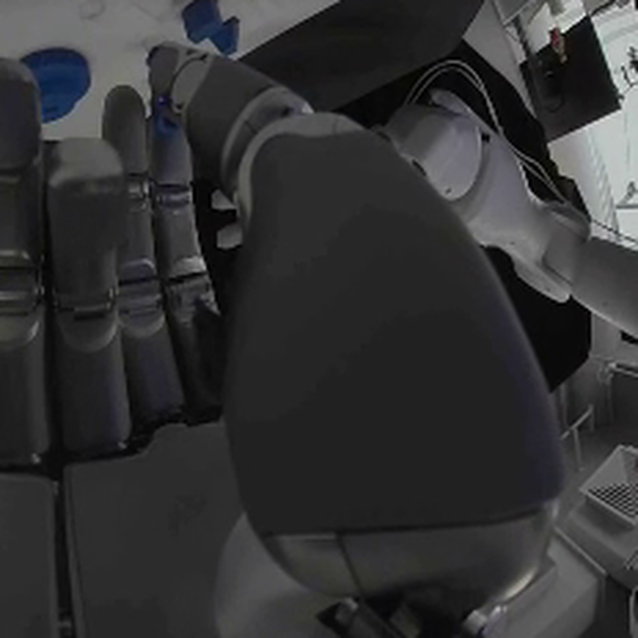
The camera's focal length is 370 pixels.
how much further is the spot at pixel (576, 100) than the spot at pixel (328, 31) from the cam
Use m. 1.07
What depth would a depth sensor at the camera report for the spot at pixel (64, 53) (m)? 0.15
Depth-wise, which is further back, the spot at pixel (554, 48) or the spot at pixel (92, 70)? spot at pixel (554, 48)
